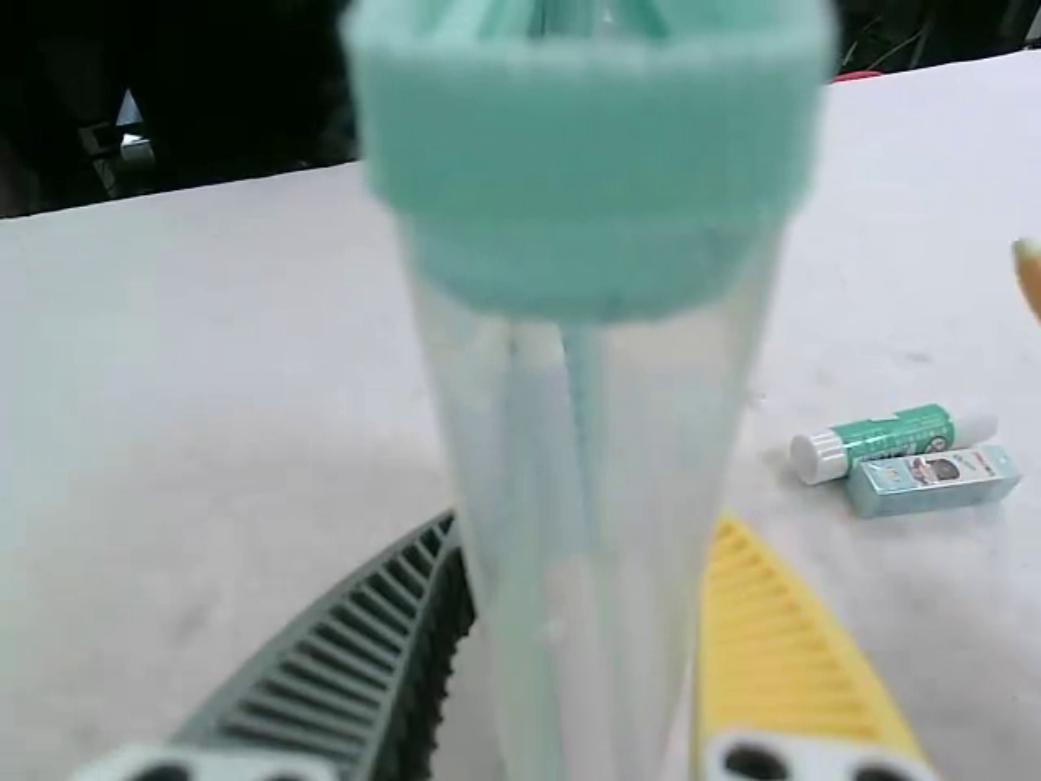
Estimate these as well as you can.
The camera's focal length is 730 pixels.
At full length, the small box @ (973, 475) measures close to 6.1 centimetres.
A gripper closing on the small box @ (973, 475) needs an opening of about 2.0 centimetres.
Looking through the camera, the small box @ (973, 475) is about 27.2 centimetres away.
